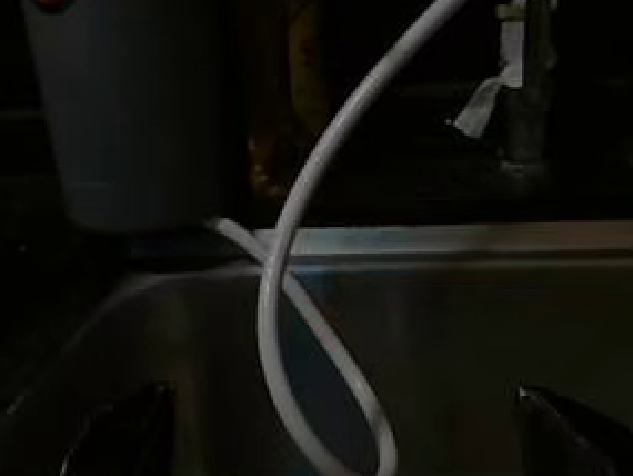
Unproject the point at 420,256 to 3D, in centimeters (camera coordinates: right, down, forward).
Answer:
(6.3, 1.1, 55.1)

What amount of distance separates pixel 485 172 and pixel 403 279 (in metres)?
0.098

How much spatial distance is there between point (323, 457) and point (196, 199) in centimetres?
20.0

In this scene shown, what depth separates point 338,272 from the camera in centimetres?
55.7

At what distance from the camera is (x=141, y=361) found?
54.0 cm

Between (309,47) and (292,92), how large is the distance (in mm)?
30

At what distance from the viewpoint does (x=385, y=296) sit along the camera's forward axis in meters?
0.554

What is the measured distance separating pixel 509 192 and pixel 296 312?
0.495 feet

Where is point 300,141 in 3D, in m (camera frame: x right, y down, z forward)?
(-0.011, -0.063, 0.588)

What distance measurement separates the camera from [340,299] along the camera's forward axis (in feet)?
1.840

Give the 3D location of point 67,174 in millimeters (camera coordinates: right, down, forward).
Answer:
(-156, -40, 560)

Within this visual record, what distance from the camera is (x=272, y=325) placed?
44.0cm

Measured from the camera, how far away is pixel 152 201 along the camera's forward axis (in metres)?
0.548

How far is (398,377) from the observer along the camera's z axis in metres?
0.566

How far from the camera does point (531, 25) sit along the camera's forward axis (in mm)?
532

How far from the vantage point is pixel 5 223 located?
60.3cm

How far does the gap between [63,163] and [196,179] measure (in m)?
0.086
